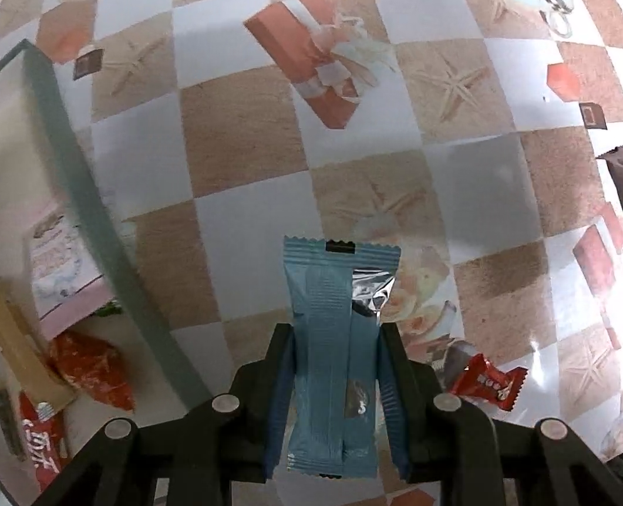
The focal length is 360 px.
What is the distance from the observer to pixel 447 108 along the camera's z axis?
0.18 metres

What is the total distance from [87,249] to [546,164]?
265mm

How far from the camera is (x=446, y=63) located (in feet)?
0.60

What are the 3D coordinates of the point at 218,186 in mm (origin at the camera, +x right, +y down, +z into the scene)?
(-50, -35, 186)

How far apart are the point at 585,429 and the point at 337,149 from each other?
0.871ft

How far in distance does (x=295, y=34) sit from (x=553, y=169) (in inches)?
7.04

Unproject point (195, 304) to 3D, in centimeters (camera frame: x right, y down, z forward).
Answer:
(-6.3, 2.8, 18.7)

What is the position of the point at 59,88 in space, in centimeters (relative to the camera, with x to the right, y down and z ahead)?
(-17.8, -11.2, 18.7)

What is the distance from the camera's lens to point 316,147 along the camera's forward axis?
186 mm

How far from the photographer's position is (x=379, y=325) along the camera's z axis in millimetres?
115

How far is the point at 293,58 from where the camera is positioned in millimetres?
185

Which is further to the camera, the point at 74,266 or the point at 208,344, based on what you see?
the point at 208,344

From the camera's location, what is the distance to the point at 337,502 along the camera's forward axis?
18.7cm

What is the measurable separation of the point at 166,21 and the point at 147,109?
0.213 feet

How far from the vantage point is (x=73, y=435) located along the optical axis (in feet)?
0.59

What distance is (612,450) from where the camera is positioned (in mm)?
187

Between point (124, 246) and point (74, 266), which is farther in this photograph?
point (124, 246)

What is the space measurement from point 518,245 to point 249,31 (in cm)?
20.4

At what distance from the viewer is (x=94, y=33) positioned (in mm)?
187

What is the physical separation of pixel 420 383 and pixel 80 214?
0.601ft
